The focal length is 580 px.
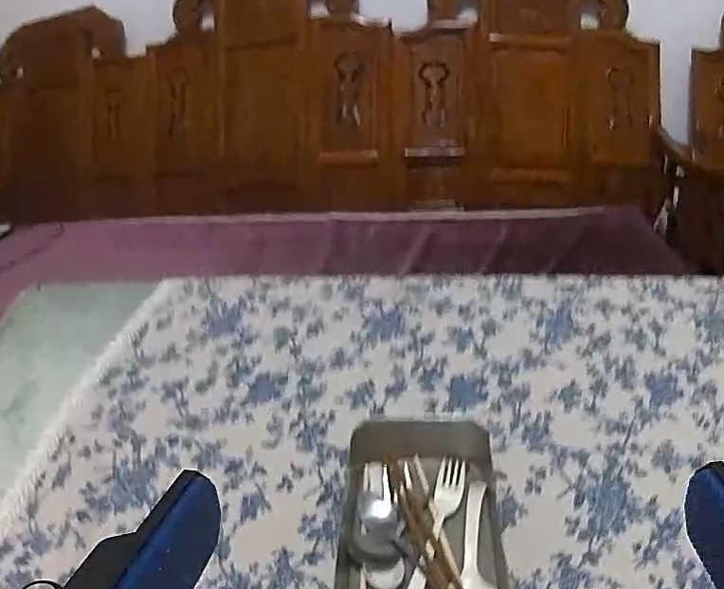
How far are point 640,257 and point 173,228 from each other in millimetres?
1147

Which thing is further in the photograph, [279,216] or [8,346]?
[279,216]

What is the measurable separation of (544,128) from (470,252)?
442mm

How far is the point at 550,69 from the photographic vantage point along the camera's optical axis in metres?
1.35

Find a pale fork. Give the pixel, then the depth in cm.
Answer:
(445, 499), 47.7 cm

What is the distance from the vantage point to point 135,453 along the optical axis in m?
0.58

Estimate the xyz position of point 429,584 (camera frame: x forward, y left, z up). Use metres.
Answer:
(0.403, -0.046, -0.220)

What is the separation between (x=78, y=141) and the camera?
1584 mm

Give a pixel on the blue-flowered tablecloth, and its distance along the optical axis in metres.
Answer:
(549,404), 0.598 metres

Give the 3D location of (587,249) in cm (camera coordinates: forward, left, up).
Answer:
(119.9, -48.6, 9.9)

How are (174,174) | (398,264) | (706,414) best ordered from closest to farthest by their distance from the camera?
(706,414) → (398,264) → (174,174)

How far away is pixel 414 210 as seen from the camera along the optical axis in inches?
58.30

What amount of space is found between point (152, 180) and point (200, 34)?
1.404 ft

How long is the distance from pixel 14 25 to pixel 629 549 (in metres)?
2.11

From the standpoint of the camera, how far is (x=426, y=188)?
1464 mm

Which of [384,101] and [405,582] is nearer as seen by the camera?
[405,582]

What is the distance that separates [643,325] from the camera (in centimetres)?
71.7

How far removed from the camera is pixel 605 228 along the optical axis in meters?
1.29

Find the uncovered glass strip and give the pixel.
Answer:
(8, 382)

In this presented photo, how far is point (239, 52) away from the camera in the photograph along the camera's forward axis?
4.799 feet
